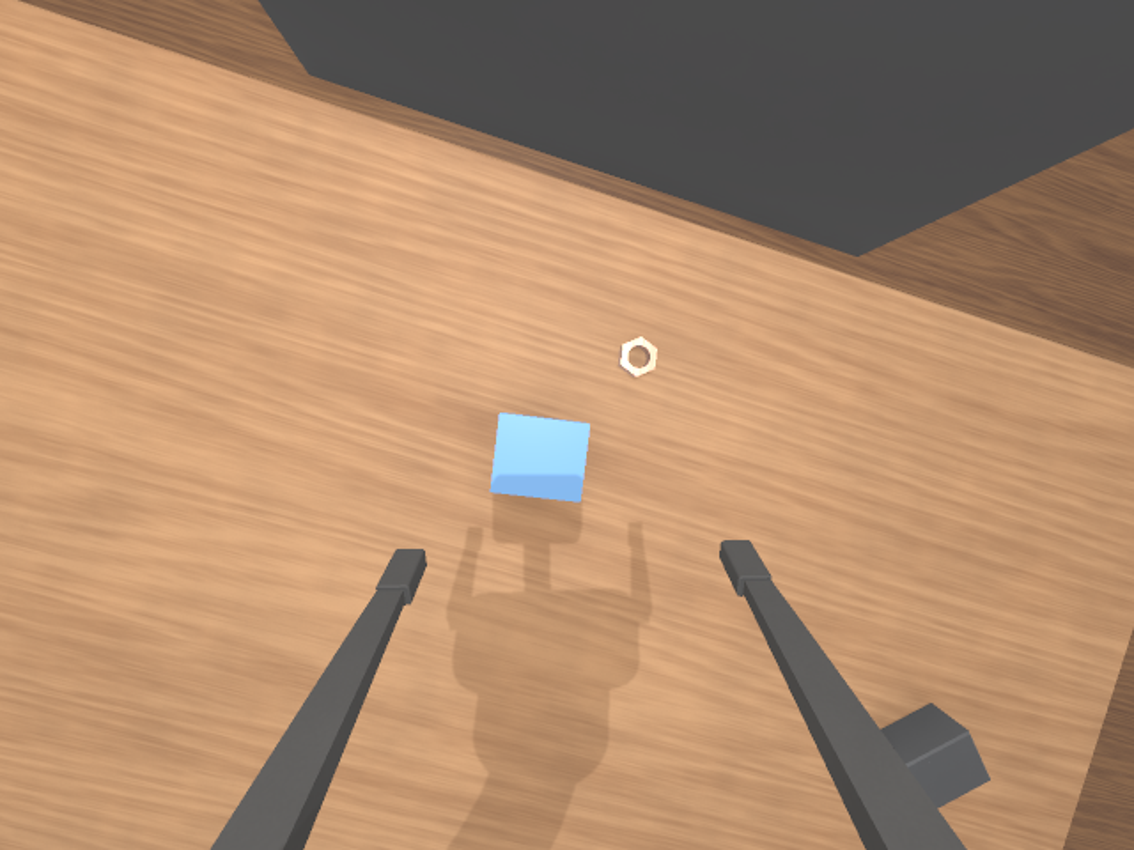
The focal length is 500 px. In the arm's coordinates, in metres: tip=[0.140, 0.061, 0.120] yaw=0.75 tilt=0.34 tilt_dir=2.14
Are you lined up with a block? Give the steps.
Block: at (539, 457)
Where the gripper would land: (552, 472)
Error right in the picture ≈ -0.010 m
Error up in the picture ≈ 0.010 m
Picture right, in the arm's axes = (cos(yaw), sin(yaw)) = (cos(0.75), sin(0.75)) = (0.732, 0.682)
Picture up, in the arm's axes = (-sin(yaw), cos(yaw)) = (-0.682, 0.732)
Move = error right * picture right + error up * picture up = -0.010 * (0.732, 0.682) + 0.010 * (-0.682, 0.732) = (-0.014, 0.000) m
Target = tip + move = (0.140, 0.061) + (-0.014, 0.000) = (0.126, 0.061) m
Distance to move = sqrt((-0.014)^2 + 0.000^2) = 0.014 m
Lined up (within 0.02 m)? 0.014 < 0.02, so yes
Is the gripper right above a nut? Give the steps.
Nut: at (645, 349)
Where the gripper would land: (552, 472)
Error right in the picture ≈ 0.073 m
Error up in the picture ≈ 0.087 m
Picture right, in the arm's axes = (cos(yaw), sin(yaw)) = (cos(0.75), sin(0.75)) = (0.732, 0.682)
Picture up, in the arm's axes = (-sin(yaw), cos(yaw)) = (-0.682, 0.732)
Move = error right * picture right + error up * picture up = 0.073 * (0.732, 0.682) + 0.087 * (-0.682, 0.732) = (-0.006, 0.113) m
Target = tip + move = (0.140, 0.061) + (-0.006, 0.113) = (0.134, 0.174) m
Distance to move = sqrt((-0.006)^2 + 0.113^2) = 0.113 m
Lined up (within 0.02 m)? 0.113 >= 0.02, so no
